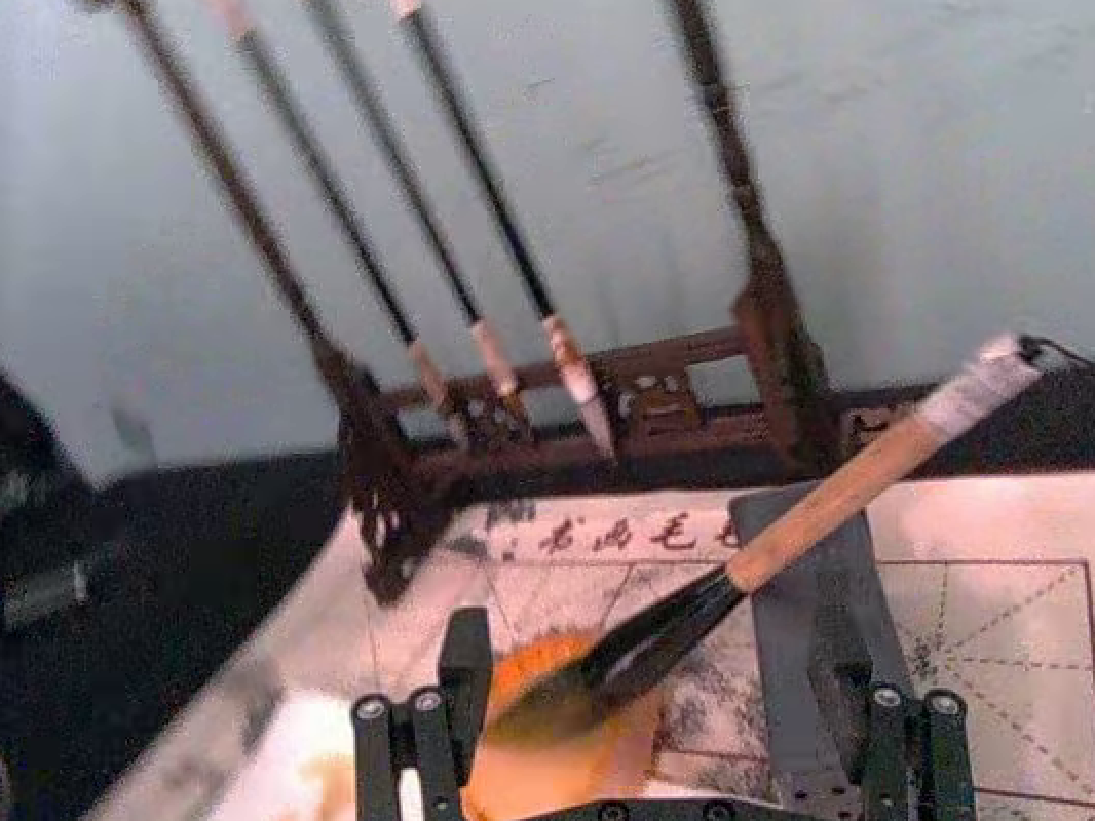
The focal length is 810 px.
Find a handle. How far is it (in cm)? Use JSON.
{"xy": [999, 374], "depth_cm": 21.7}
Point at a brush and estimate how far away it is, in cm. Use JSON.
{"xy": [633, 657], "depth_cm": 28.9}
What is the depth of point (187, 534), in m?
0.673
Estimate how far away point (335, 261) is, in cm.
58.6
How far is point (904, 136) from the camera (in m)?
0.392
